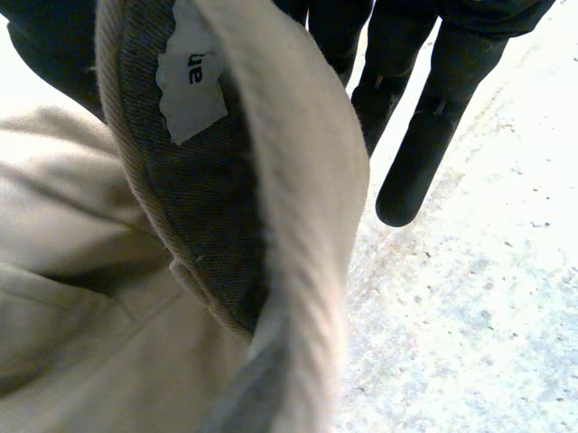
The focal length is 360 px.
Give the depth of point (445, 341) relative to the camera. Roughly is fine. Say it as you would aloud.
Fifty-eight centimetres.

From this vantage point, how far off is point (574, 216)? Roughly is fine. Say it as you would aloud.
Fifty-four centimetres.

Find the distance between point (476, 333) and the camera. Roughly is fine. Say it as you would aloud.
Fifty-seven centimetres.

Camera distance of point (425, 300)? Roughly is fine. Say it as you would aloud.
Sixty-one centimetres.

